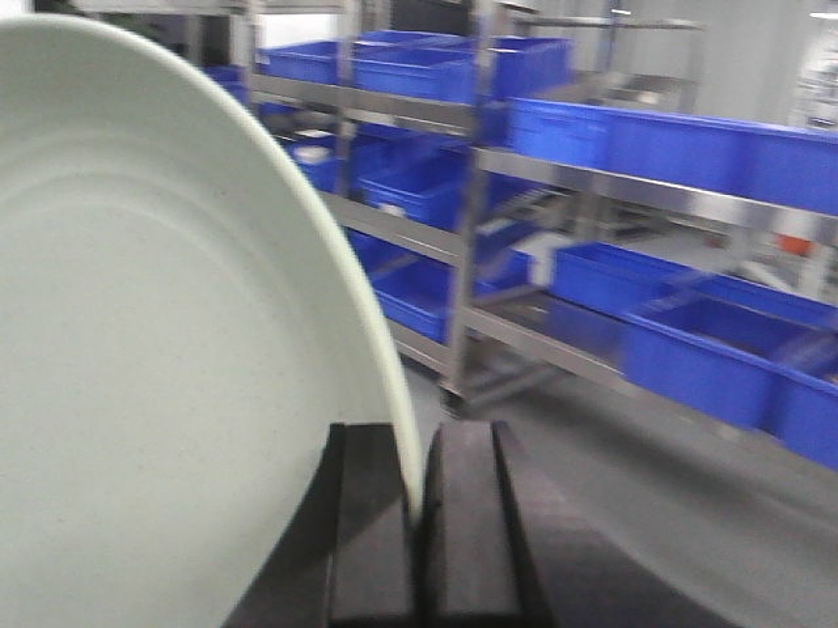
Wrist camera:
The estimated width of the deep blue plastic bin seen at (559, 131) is 0.16 m.
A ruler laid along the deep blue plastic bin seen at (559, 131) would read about 0.29 m.
